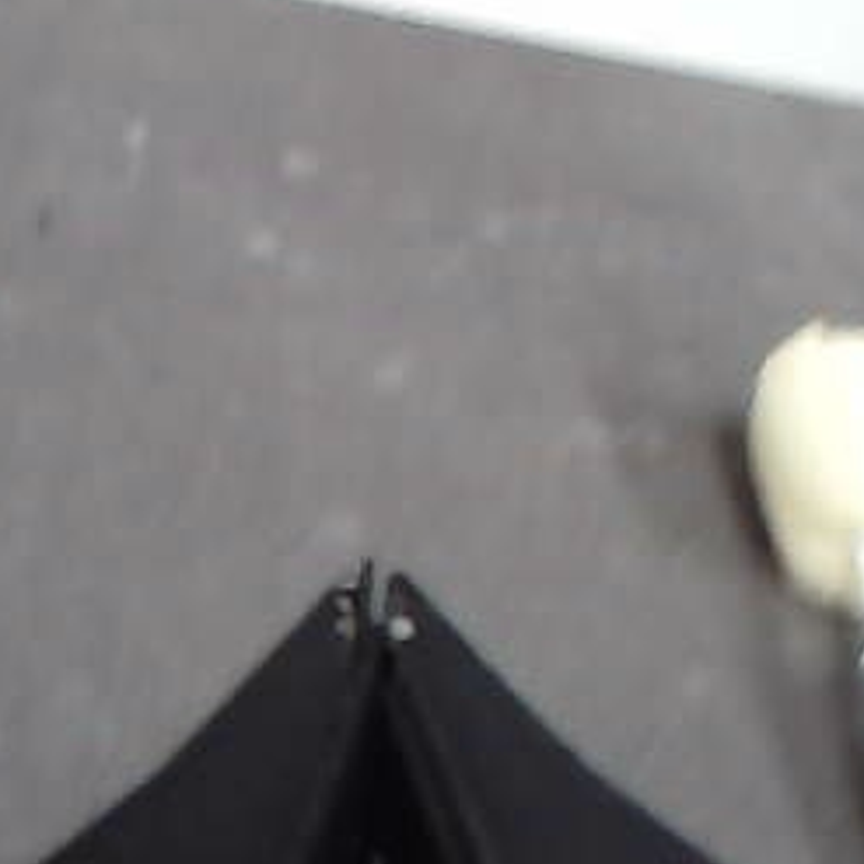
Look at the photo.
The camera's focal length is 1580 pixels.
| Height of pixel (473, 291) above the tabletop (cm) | 0.0 |
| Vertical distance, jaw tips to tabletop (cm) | 17.7 |
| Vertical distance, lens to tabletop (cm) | 26.5 |
